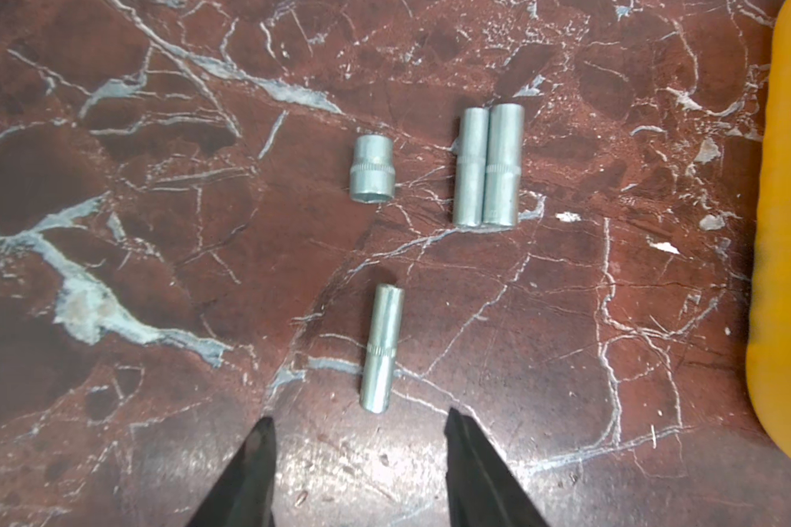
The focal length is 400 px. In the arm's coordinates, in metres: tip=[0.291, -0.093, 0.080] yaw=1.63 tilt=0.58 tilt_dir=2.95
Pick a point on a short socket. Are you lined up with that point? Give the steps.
Short socket: at (371, 169)
Going straight down, the gripper lands at: (337, 357)
Gap right in the image ≈ 0.011 m
Gap up in the image ≈ 0.069 m
Image right, in the arm's axes = (cos(yaw), sin(yaw)) = (cos(1.63), sin(1.63)) = (-0.059, 0.998)
Image up, in the arm's axes = (-sin(yaw), cos(yaw)) = (-0.998, -0.059)
Move = gap right × image right + gap up × image up = 0.011 × (-0.059, 0.998) + 0.069 × (-0.998, -0.059) = (-0.070, 0.007) m
New position = tip + move = (0.291, -0.093) + (-0.070, 0.007) = (0.221, -0.086) m
Length of the move = √((-0.070)² + 0.007²) = 0.070 m
Lined up (within 0.02 m)? 0.070 ≥ 0.02, so no
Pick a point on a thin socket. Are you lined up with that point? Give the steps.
Thin socket: at (380, 350)
Going straight down, the gripper lands at: (337, 357)
Gap right in the image ≈ 0.015 m
Gap up in the image ≈ 0.004 m
Image right, in the arm's axes = (cos(yaw), sin(yaw)) = (cos(1.63), sin(1.63)) = (-0.059, 0.998)
Image up, in the arm's axes = (-sin(yaw), cos(yaw)) = (-0.998, -0.059)
Move = gap right × image right + gap up × image up = 0.015 × (-0.059, 0.998) + 0.004 × (-0.998, -0.059) = (-0.005, 0.015) m
New position = tip + move = (0.291, -0.093) + (-0.005, 0.015) = (0.286, -0.078) m
Length of the move = √((-0.005)² + 0.015²) = 0.016 m
Lined up (within 0.02 m)? 0.016 < 0.02, so yes
